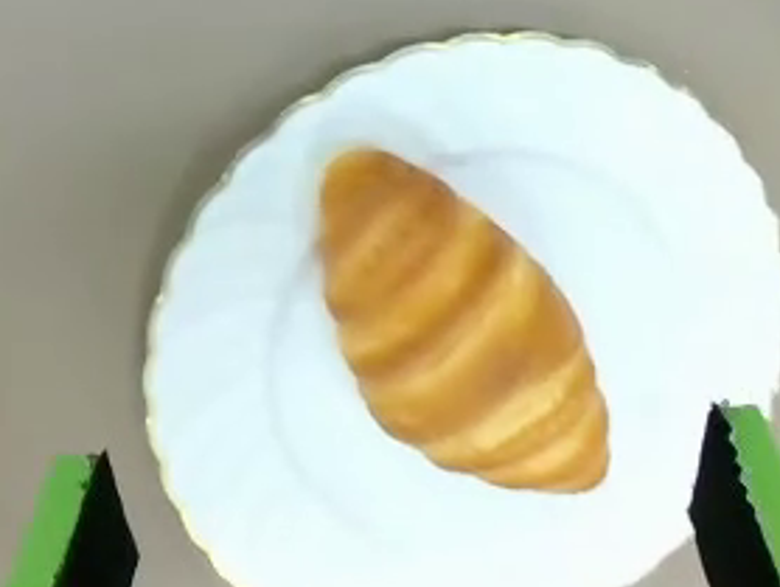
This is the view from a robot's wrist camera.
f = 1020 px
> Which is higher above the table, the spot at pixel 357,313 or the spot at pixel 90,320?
the spot at pixel 357,313
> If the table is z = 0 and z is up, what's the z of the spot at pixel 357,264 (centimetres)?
about 3.1 cm
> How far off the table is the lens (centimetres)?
about 30.5 cm
